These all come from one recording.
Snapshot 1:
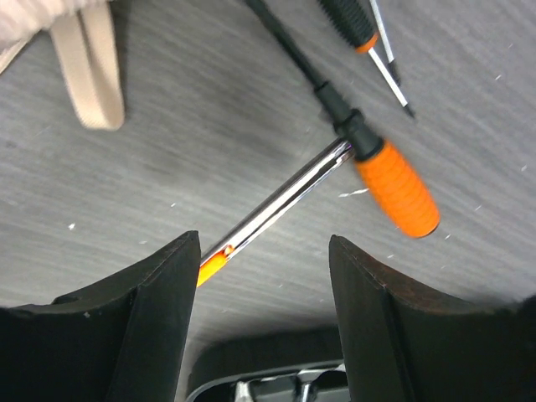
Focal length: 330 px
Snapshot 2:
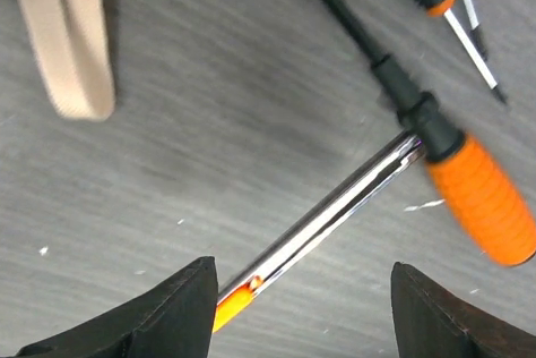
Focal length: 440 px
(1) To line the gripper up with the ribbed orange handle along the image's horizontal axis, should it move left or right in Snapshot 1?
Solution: right
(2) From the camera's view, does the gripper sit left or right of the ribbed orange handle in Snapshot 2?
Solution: left
